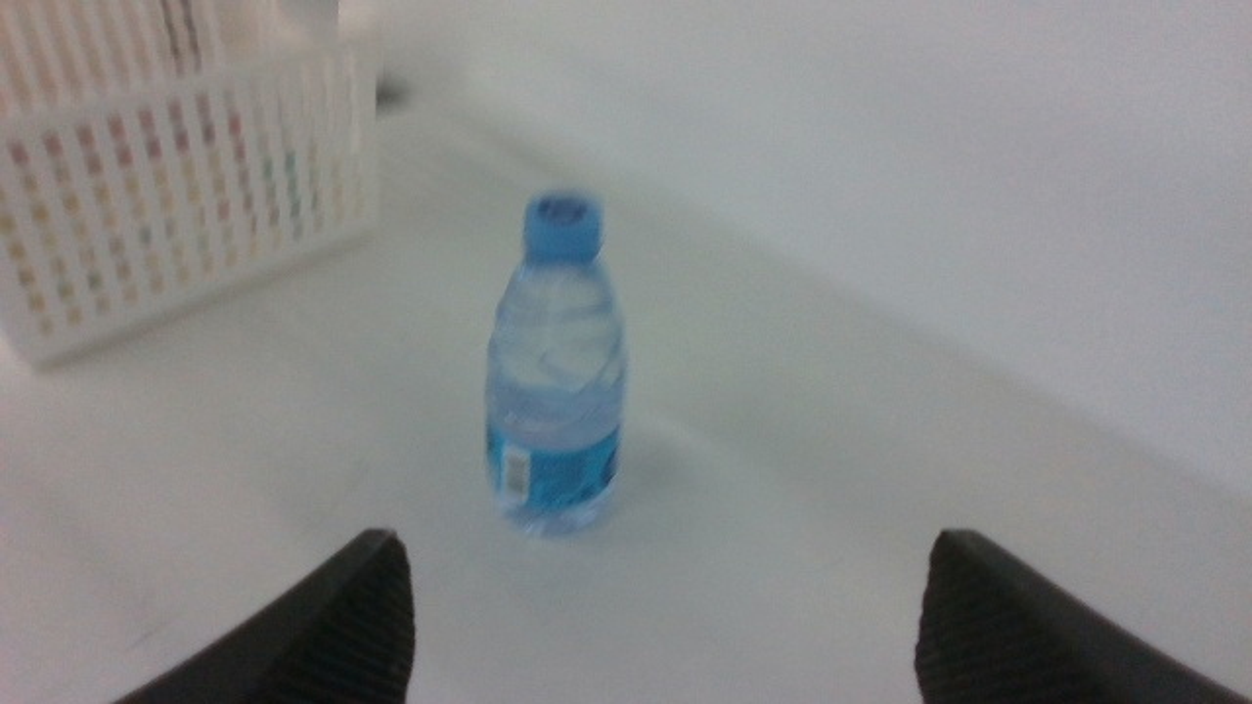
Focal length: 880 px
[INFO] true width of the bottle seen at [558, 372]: 6.2 centimetres.
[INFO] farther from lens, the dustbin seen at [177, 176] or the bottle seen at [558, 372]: The dustbin.
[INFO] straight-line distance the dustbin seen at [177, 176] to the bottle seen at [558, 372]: 27.5 centimetres.
